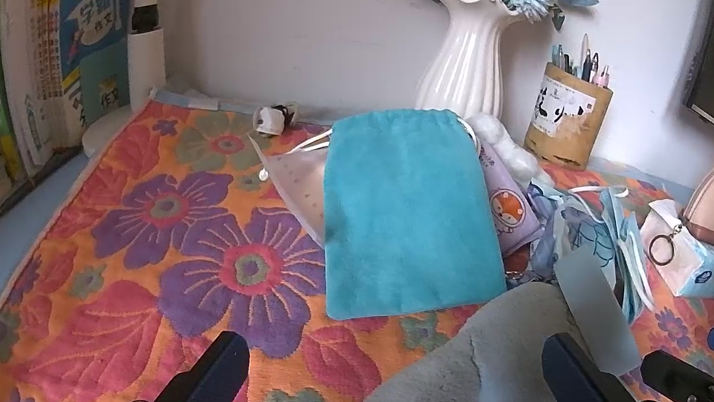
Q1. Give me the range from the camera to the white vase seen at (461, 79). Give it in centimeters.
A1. It's about 29.4 centimeters away.

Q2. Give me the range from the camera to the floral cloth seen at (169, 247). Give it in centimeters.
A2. It's about 18.9 centimeters away.

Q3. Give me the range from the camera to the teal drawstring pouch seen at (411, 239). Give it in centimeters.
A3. It's about 20.7 centimeters away.

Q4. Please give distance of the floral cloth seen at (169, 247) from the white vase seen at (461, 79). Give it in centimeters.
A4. 27.2 centimeters

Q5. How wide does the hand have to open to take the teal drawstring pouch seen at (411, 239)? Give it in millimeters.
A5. The teal drawstring pouch seen at (411, 239): about 100 millimeters.

